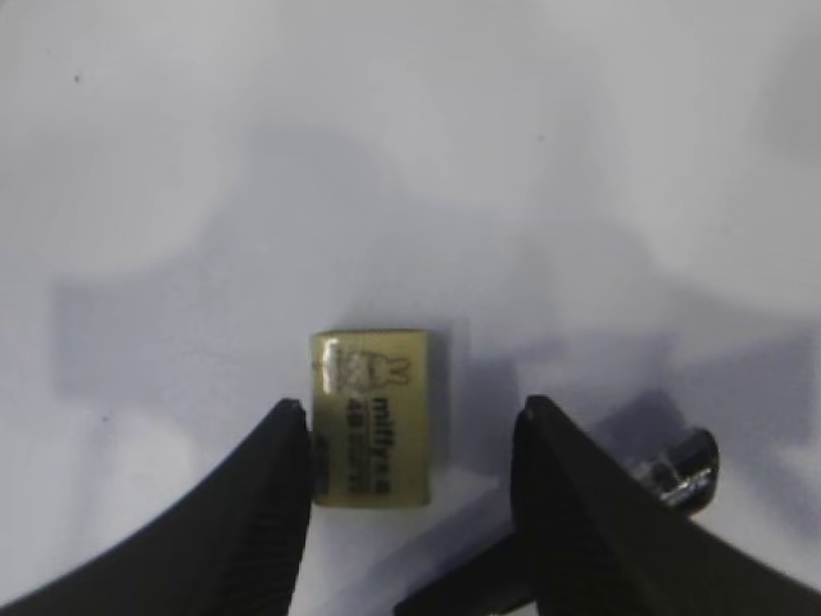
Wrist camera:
the eraser breadth (cm)	2.1
measured distance the pen at (674, 461) to the eraser at (372, 417) (cm)	5.5
object length the eraser (cm)	3.2
the pen z distance from camera (cm)	11.4
